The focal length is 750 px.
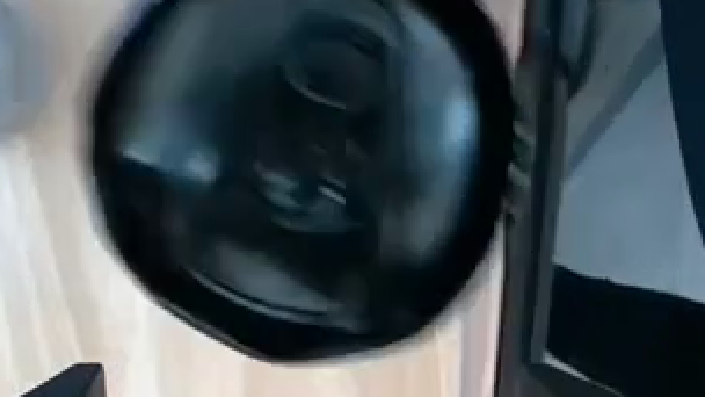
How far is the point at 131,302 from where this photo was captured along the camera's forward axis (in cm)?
25.3

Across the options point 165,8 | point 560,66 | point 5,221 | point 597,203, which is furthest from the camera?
point 597,203

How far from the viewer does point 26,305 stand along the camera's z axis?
0.24 m

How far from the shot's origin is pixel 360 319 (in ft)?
0.31

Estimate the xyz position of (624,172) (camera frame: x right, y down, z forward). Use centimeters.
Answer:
(38.9, -3.3, 116.9)

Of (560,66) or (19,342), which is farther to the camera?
(560,66)

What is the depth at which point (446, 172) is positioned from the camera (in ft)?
0.30

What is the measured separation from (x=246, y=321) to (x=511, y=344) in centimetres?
26.2

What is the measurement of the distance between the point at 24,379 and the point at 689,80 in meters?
0.65

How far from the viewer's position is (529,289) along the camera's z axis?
1.106 ft

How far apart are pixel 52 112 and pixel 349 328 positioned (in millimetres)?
177

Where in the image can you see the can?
[300,138]

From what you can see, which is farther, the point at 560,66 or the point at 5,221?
the point at 560,66

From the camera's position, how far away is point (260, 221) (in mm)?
89

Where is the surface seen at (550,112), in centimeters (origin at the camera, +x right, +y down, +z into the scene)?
(7.6, -3.3, 31.4)

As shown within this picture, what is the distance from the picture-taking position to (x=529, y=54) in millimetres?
307

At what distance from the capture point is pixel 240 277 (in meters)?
0.09
